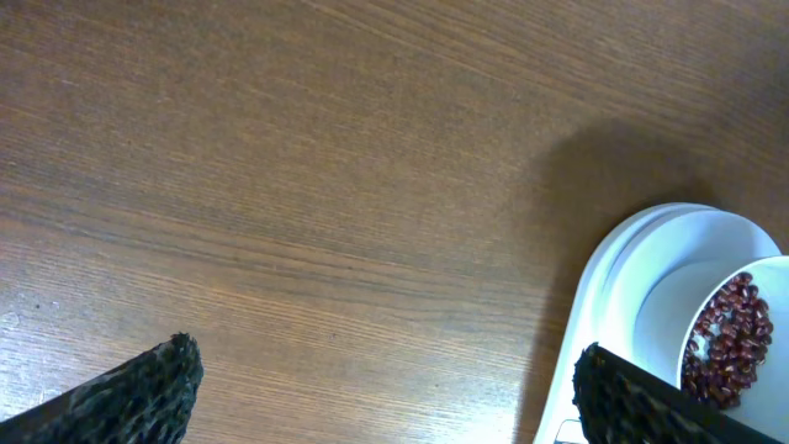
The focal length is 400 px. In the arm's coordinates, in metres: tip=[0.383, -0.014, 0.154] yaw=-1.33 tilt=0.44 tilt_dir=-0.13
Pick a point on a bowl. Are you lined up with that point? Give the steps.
Bowl: at (681, 295)
Where the gripper would land: (350, 263)
Error right in the picture ~ 0.188 m
Error up in the picture ~ -0.013 m
Picture right, in the arm's axes = (cos(yaw), sin(yaw)) = (cos(-1.33), sin(-1.33)) = (0.238, -0.971)
Picture up, in the arm's axes = (-sin(yaw), cos(yaw)) = (0.971, 0.238)
Move = error right * picture right + error up * picture up = 0.188 * (0.238, -0.971) + (-0.013) * (0.971, 0.238) = (0.032, -0.186) m
Goal = tip + move = (0.383, -0.014) + (0.032, -0.186) = (0.415, -0.200) m
Distance to move = sqrt(0.032**2 + (-0.186)**2) = 0.189 m
Lined up (within 0.02 m)? 0.189 >= 0.02, so no
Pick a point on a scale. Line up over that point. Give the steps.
Scale: at (674, 234)
Where the gripper would land: (350, 263)
Error right in the picture ~ 0.204 m
Error up in the picture ~ 0.020 m
Picture right, in the arm's axes = (cos(yaw), sin(yaw)) = (cos(-1.33), sin(-1.33)) = (0.238, -0.971)
Picture up, in the arm's axes = (-sin(yaw), cos(yaw)) = (0.971, 0.238)
Move = error right * picture right + error up * picture up = 0.204 * (0.238, -0.971) + 0.020 * (0.971, 0.238) = (0.068, -0.193) m
Goal = tip + move = (0.383, -0.014) + (0.068, -0.193) = (0.451, -0.207) m
Distance to move = sqrt(0.068**2 + (-0.193)**2) = 0.205 m
Lined up before moving (within 0.02 m)? 0.205 >= 0.02, so no
